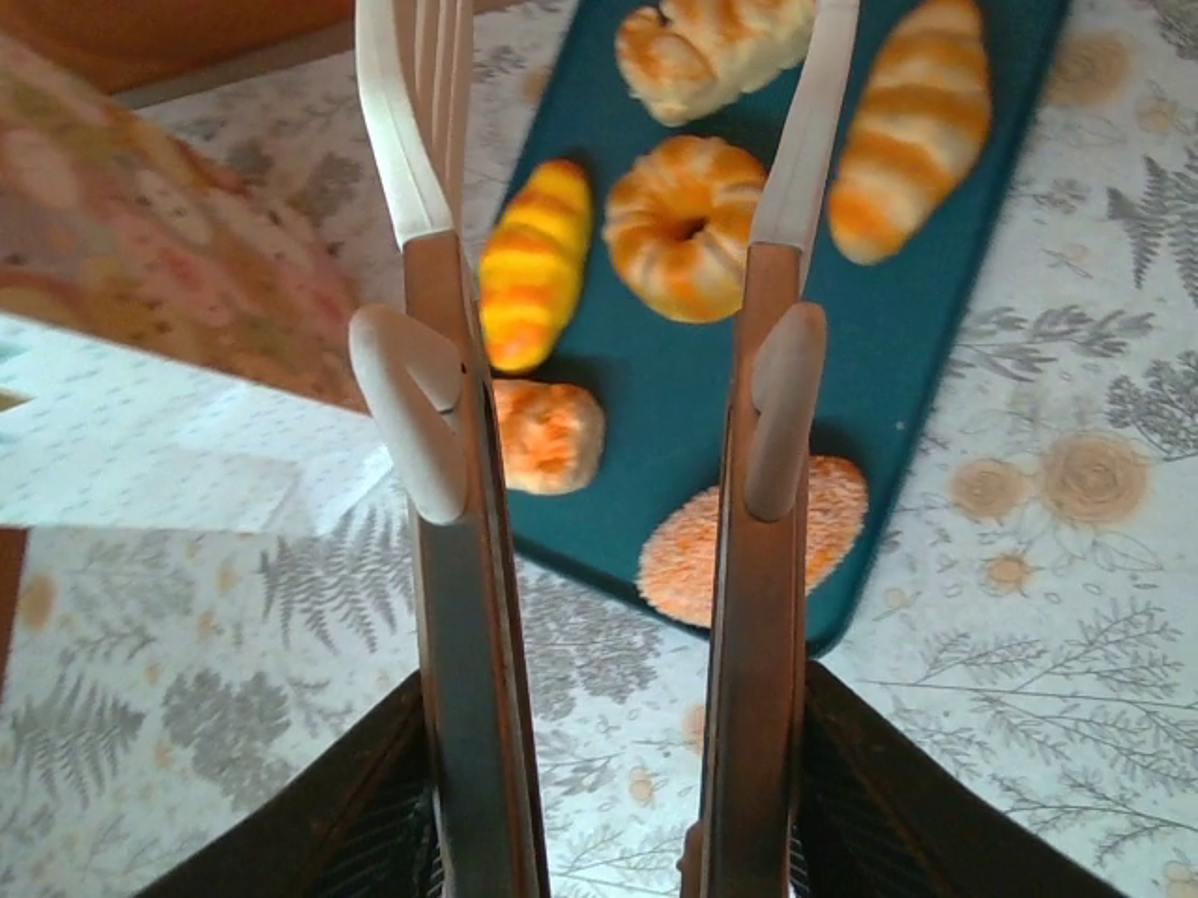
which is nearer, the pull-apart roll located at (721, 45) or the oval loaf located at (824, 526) the oval loaf
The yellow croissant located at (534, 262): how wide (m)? 0.057 meters
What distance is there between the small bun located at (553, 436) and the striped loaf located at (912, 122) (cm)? 22.2 centimeters
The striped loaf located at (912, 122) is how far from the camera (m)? 0.327 meters
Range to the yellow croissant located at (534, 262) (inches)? 15.6 inches
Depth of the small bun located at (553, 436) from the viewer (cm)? 36.9 centimeters
